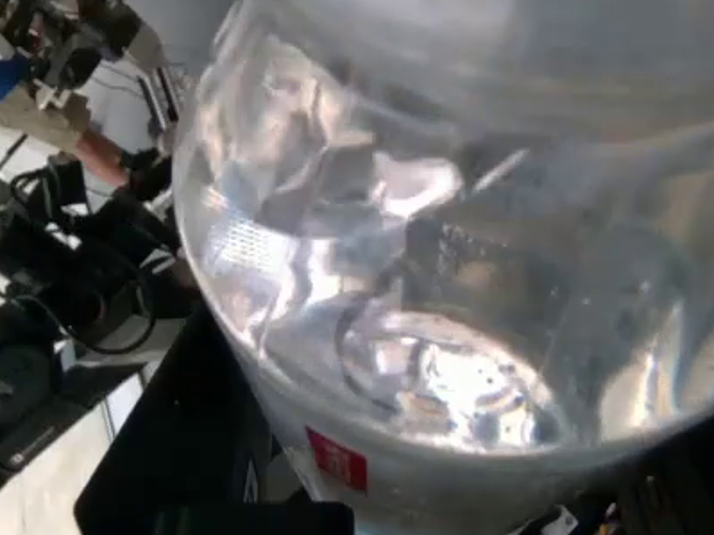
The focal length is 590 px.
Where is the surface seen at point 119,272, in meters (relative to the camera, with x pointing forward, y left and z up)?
(0.604, 0.246, -0.005)

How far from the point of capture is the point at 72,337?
58.6cm

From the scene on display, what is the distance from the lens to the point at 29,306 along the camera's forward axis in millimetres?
586

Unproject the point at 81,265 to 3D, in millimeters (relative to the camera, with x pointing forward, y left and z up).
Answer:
(590, 279, 2)

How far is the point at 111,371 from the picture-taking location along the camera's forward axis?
61.2cm

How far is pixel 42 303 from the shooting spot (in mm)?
572

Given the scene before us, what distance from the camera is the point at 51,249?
57.3 centimetres

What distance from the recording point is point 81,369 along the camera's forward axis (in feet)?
2.026

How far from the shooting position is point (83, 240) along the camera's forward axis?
59.0 centimetres

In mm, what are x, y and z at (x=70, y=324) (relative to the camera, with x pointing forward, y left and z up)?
(587, 287, -57)

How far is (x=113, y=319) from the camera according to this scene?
1.978ft

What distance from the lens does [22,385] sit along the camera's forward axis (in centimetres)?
60.1
